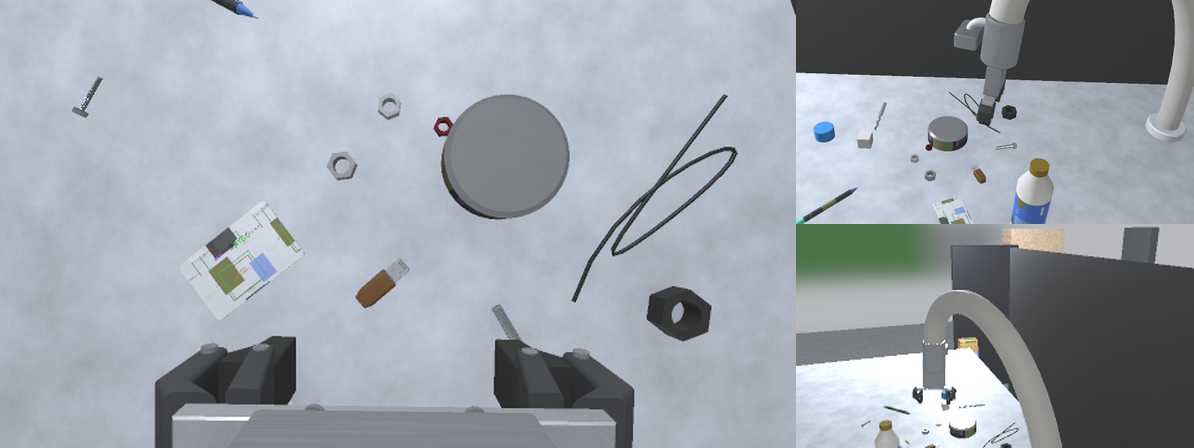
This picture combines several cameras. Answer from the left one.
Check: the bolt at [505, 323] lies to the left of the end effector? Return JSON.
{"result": false}
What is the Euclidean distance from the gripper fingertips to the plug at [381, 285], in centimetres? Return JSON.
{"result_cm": 14.2}
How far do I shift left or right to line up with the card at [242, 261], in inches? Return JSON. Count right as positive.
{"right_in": -4.8}
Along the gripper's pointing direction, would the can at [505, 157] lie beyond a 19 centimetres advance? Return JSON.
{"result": false}
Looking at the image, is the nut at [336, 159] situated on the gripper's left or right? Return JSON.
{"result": "left"}
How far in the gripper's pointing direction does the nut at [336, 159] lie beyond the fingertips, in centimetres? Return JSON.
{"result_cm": 15.5}
